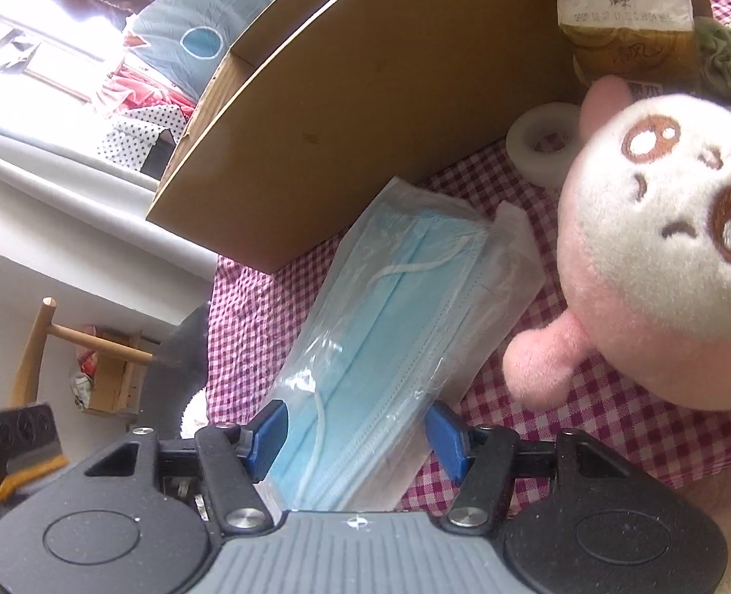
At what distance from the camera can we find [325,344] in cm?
19.0

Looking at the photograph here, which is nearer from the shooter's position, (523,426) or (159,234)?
(523,426)

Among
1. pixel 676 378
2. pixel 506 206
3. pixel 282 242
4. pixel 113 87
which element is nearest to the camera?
pixel 676 378

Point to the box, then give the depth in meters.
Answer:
(386, 113), 0.160 meters

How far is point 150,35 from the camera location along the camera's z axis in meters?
1.282

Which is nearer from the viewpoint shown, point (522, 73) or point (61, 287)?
point (522, 73)

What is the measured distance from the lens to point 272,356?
0.238 m

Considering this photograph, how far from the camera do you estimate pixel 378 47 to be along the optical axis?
5.12 inches

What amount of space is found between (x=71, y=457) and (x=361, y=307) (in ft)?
5.083

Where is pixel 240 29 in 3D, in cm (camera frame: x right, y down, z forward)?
(-55.8, -123.1, 135.1)

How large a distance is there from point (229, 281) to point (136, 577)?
0.309 metres

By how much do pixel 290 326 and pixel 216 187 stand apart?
0.097 meters

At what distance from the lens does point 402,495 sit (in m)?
0.133

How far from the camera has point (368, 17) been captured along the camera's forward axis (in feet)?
0.388

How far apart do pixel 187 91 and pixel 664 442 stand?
2155 millimetres

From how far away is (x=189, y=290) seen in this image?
113.7 centimetres

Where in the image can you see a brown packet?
(624,37)

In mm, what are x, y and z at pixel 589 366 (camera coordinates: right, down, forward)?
(84, 25, 123)

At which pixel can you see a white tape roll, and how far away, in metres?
(544, 143), 0.152 metres

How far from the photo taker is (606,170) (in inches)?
3.00
